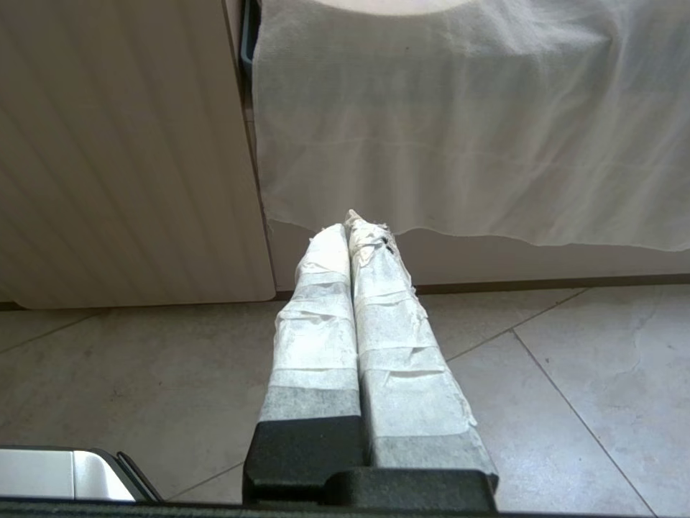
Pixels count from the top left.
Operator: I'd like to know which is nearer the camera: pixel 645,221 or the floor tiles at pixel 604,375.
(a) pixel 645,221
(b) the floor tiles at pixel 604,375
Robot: a
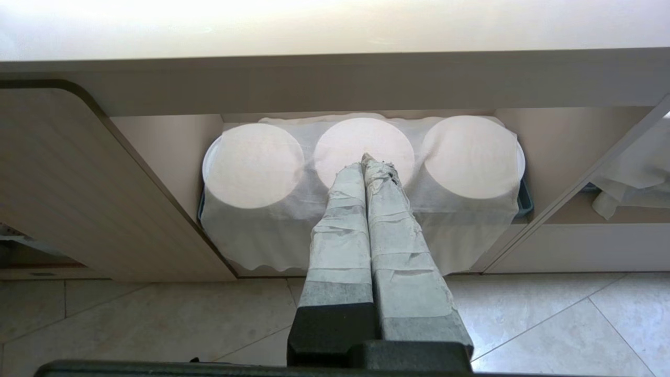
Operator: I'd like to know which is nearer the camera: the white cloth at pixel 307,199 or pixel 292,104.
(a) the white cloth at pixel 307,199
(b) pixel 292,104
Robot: b
